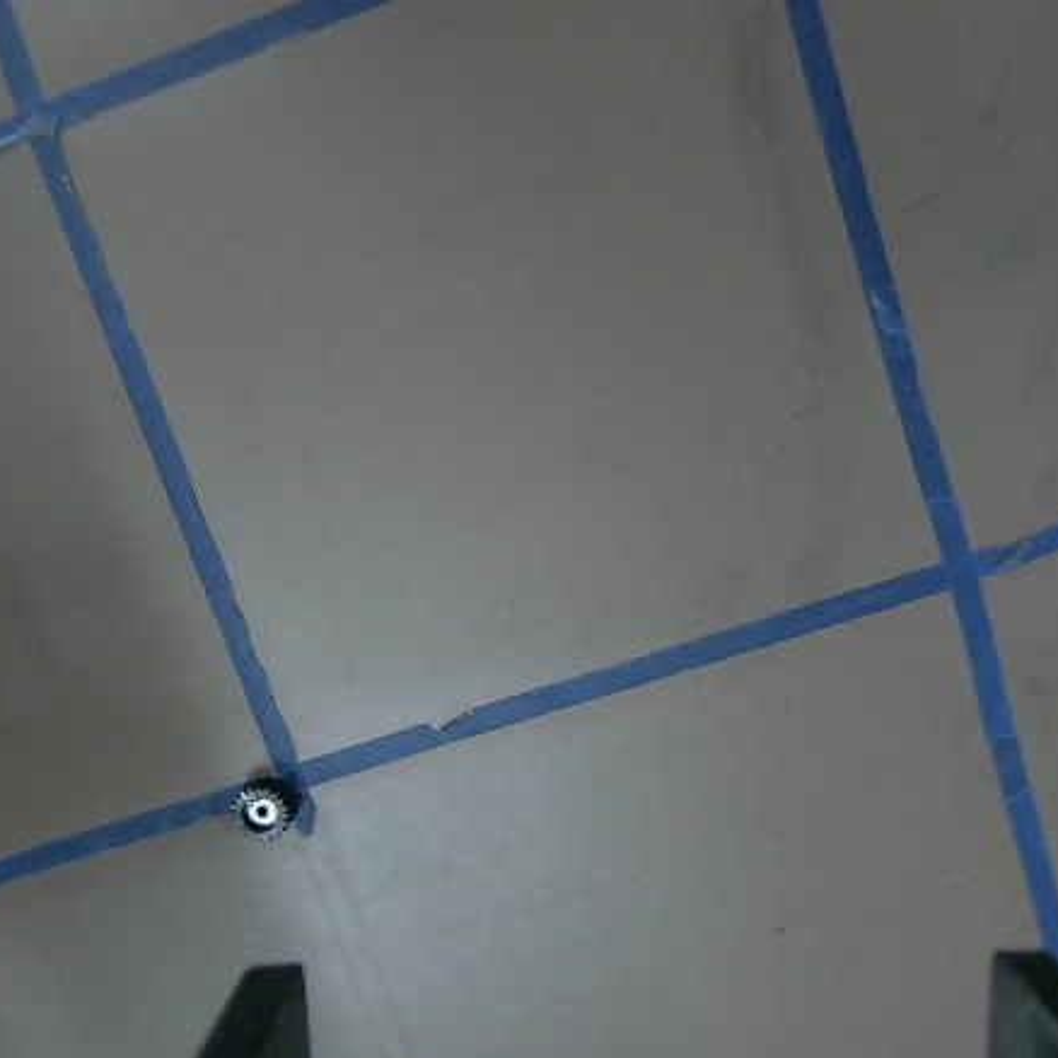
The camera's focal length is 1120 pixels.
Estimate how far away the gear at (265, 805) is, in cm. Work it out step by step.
True span: about 2.2 cm
Opposite edges: (245, 785), (288, 828)
Span in pixels = sqrt((288 - 245)^2 + (828 - 785)^2) = 61 px
Distance = focal length * true span / span in pixels = 1120 * 2.2 / 61 = 40.4 cm
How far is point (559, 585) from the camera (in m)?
0.392
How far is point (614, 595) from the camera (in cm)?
39.1
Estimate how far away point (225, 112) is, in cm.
36.5
